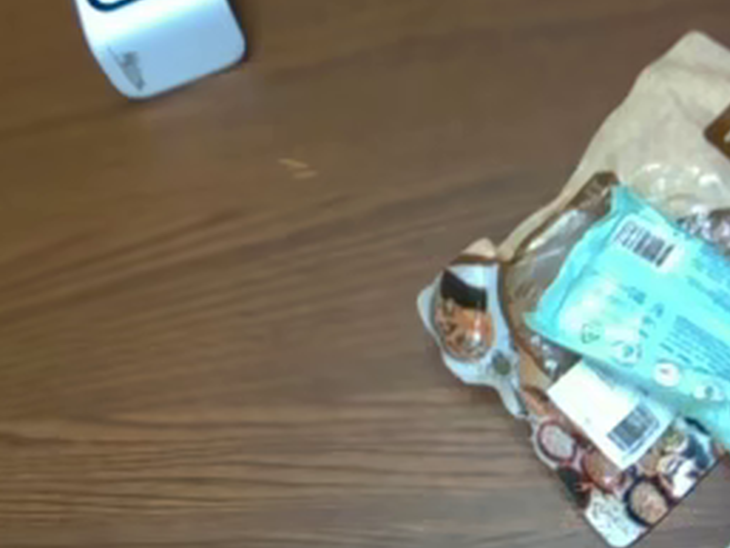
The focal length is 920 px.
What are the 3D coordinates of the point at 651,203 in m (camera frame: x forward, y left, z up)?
(0.452, -0.130, 0.033)

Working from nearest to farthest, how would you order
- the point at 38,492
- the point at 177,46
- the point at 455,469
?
the point at 455,469 → the point at 38,492 → the point at 177,46

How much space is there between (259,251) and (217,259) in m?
0.026

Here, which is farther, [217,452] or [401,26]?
[401,26]

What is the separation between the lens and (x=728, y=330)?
42.9cm

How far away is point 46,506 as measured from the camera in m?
0.504

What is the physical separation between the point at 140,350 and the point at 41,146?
17.3cm

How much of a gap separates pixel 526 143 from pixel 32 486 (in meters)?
0.340

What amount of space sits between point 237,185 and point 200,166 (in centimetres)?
3.0

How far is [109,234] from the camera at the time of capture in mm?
562

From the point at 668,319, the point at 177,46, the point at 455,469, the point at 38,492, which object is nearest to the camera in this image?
the point at 668,319

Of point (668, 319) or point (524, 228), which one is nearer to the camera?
point (668, 319)

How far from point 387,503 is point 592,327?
13.3 centimetres

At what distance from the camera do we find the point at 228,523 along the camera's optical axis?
1.572 ft

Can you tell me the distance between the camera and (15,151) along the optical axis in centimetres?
60.2

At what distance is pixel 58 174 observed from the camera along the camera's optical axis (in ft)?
1.929

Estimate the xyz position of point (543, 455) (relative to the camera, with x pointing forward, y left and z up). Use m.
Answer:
(0.447, -0.082, -0.086)

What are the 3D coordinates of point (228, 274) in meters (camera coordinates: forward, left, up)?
(0.534, 0.081, 0.000)

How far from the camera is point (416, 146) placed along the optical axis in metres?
0.538

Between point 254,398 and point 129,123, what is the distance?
0.210 metres

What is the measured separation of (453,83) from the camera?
548 millimetres

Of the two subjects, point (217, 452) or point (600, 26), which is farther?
point (600, 26)

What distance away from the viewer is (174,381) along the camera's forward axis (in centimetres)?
51.5
